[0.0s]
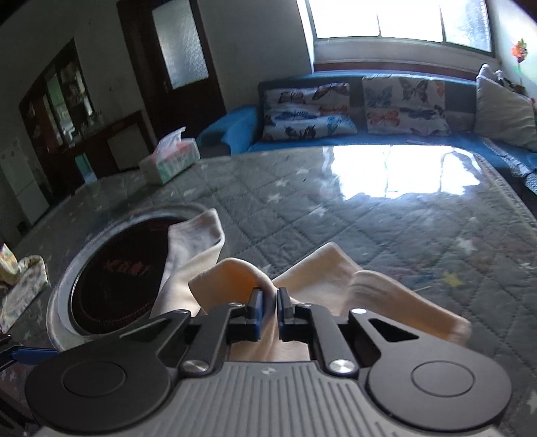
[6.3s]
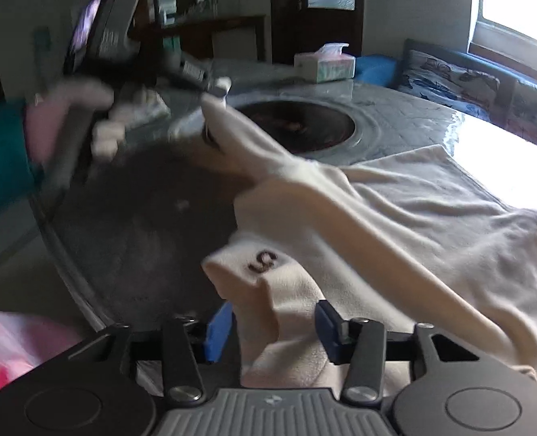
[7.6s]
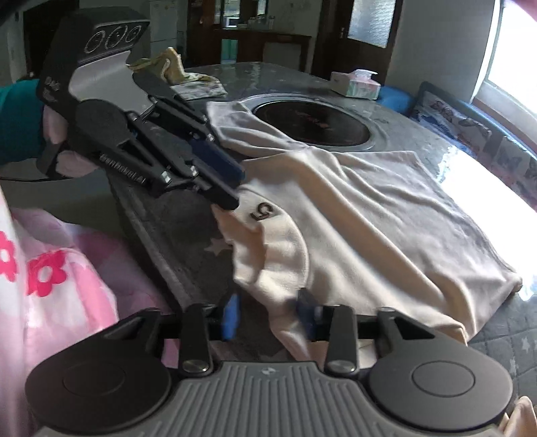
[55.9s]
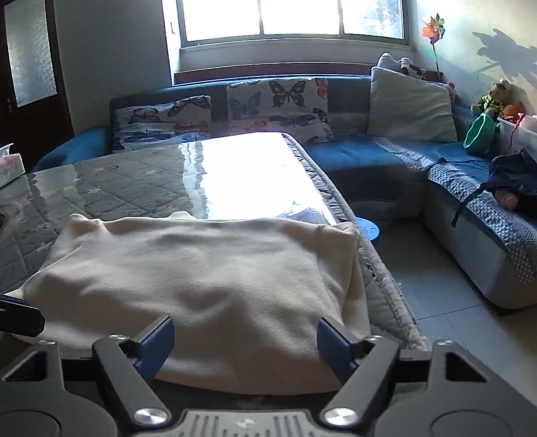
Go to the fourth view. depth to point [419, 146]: 1.67 m
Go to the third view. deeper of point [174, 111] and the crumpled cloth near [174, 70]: the crumpled cloth near [174, 70]
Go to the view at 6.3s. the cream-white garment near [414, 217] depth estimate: 0.26 m
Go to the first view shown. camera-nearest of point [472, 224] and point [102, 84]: point [472, 224]
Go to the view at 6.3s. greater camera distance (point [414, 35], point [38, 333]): point [414, 35]
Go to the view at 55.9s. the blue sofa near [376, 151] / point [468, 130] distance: 0.63 m
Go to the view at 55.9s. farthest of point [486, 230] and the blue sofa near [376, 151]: the blue sofa near [376, 151]
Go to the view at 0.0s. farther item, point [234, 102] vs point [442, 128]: point [234, 102]
